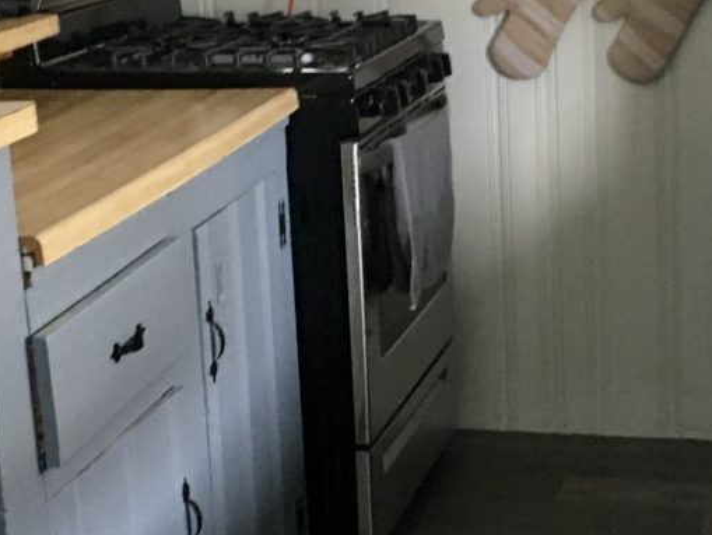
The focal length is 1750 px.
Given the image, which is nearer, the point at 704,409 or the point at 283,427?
the point at 283,427

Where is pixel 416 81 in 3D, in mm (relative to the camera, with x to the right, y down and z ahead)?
(122, -378, 3554)

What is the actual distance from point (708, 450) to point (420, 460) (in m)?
0.75

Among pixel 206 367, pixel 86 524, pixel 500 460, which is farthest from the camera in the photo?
pixel 500 460

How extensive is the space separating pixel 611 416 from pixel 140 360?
191cm

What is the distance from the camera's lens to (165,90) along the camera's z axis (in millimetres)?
3302

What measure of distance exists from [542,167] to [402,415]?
0.78m

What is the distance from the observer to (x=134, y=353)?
2437 millimetres

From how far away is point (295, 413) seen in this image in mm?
3248

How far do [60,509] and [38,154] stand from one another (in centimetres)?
66

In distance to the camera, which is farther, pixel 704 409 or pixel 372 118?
pixel 704 409

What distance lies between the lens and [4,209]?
80.4 inches

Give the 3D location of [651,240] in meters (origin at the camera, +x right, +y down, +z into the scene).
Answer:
(0.68, -0.06, 4.00)

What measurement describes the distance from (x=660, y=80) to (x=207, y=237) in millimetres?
1493

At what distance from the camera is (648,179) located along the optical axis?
156 inches

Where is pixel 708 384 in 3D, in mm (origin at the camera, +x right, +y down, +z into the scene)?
(825, 275, 4054)

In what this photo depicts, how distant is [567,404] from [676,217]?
52 centimetres

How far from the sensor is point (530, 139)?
399cm

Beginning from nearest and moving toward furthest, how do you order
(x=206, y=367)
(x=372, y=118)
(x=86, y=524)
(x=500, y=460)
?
(x=86, y=524), (x=206, y=367), (x=372, y=118), (x=500, y=460)

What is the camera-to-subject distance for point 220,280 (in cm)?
284

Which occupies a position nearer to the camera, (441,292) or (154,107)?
(154,107)

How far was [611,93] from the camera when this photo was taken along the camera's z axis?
392 centimetres

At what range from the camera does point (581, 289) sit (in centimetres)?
407
